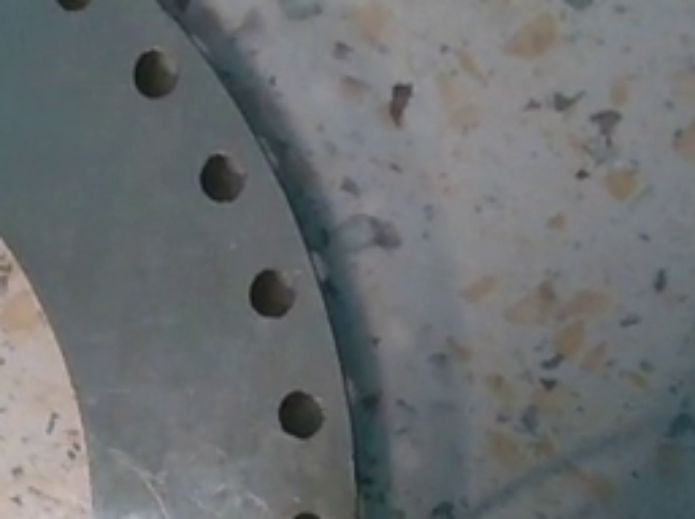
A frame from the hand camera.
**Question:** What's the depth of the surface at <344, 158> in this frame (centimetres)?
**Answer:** about 9.9 cm

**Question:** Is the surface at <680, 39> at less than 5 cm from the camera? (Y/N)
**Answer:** N

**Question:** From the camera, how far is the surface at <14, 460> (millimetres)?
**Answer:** about 108 mm

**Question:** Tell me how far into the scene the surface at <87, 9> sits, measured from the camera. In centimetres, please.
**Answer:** about 10.3 cm

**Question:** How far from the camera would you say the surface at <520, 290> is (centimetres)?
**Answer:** about 9.6 cm

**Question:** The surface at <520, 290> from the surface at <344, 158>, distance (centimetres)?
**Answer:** about 2.0 cm

